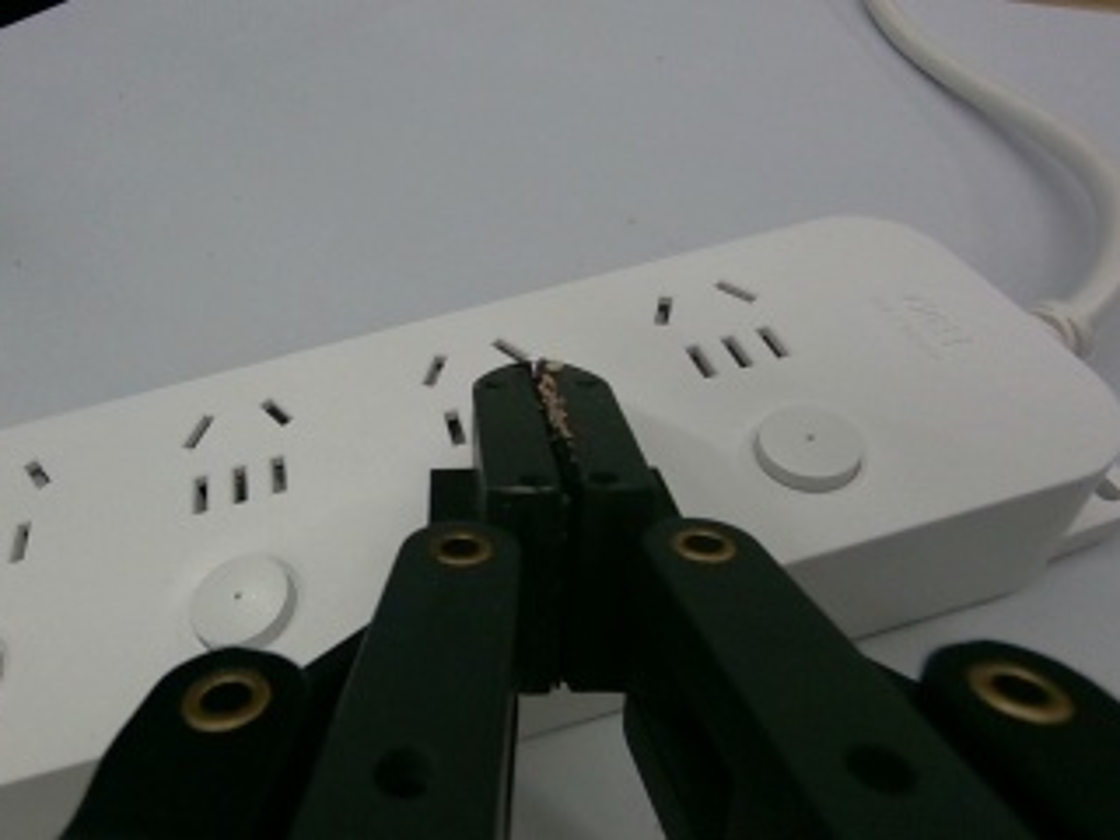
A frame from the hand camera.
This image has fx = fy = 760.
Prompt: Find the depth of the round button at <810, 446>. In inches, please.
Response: 4.3 inches.

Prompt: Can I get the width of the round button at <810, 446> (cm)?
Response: 1.4 centimetres.

